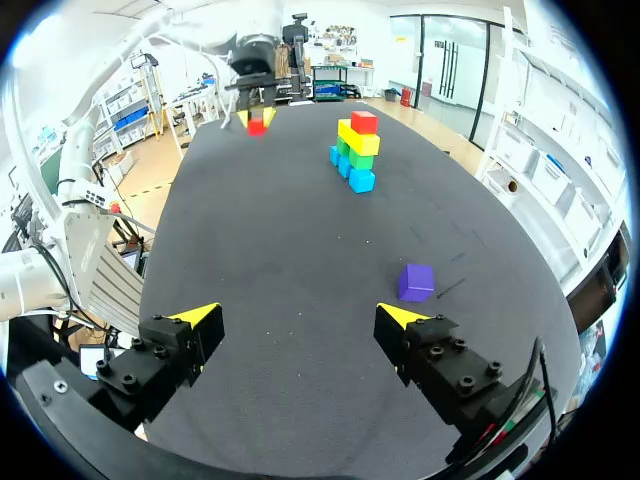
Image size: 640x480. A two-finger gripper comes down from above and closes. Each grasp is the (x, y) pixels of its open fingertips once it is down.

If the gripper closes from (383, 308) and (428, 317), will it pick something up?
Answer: No

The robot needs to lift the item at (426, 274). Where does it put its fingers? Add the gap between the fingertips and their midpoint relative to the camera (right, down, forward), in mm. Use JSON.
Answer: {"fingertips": [[403, 262], [409, 315]], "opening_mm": 65, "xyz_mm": [108, 59, 206]}

